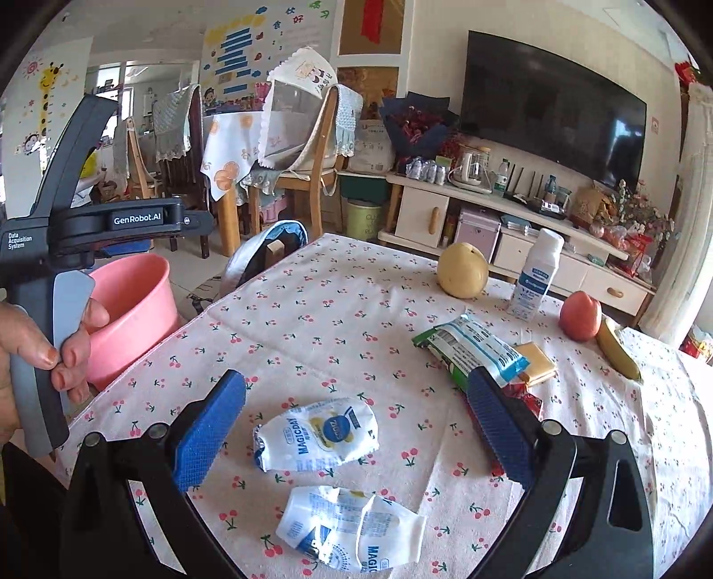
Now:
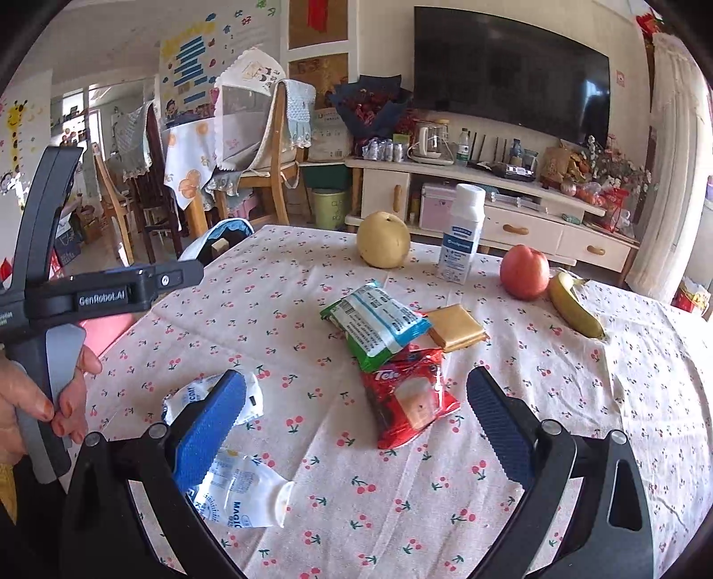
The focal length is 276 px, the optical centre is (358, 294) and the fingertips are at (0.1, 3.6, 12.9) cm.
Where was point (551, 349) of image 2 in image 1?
[602, 387]
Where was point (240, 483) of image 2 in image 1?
[375, 526]
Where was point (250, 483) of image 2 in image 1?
[387, 525]
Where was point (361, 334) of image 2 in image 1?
[469, 367]
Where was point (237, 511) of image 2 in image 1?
[375, 555]
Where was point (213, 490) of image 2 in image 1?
[340, 537]
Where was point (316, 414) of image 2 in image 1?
[430, 446]
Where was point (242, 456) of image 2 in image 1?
[369, 497]
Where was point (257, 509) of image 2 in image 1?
[399, 551]
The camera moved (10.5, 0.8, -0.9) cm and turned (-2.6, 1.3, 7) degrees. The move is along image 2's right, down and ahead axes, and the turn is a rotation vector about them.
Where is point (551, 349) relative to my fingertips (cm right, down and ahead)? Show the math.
In image 1: (602, 387)
Lens distortion: too large to triangulate
Depth ≈ 26.4 cm
Right of the camera ≈ 23.0 cm
Down from the camera ≈ 6.5 cm
From the fingertips = (right, down, depth) − fingertips = (23.0, 6.5, 26.4) − (0.1, 3.6, 12.9) = (22.9, 2.9, 13.5) cm
Between the fingers? no
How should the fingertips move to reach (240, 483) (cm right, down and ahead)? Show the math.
In image 1: (375, 526)
Lens distortion: too large to triangulate
Depth ≈ 14.3 cm
Right of the camera ≈ -8.1 cm
Down from the camera ≈ 12.9 cm
From the fingertips = (right, down, depth) − fingertips = (-8.1, 12.9, 14.3) − (0.1, 3.6, 12.9) = (-8.2, 9.3, 1.4) cm
Between the fingers? no
